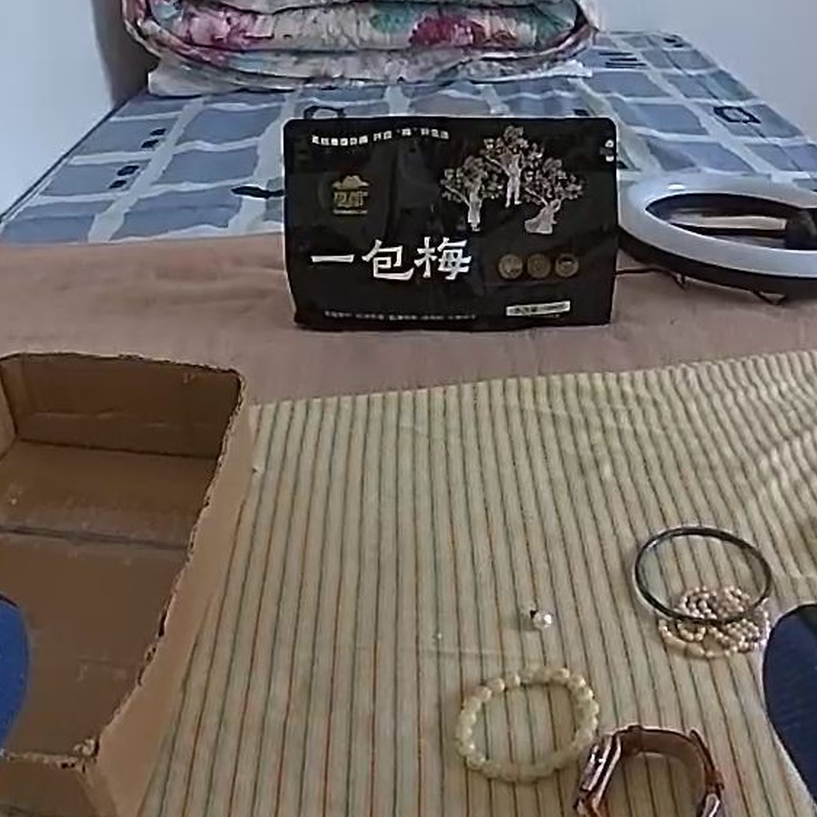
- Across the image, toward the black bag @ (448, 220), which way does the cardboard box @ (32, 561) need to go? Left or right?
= right
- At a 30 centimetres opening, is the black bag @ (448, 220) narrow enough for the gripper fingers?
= yep
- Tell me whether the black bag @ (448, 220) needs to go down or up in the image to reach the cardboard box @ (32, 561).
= down
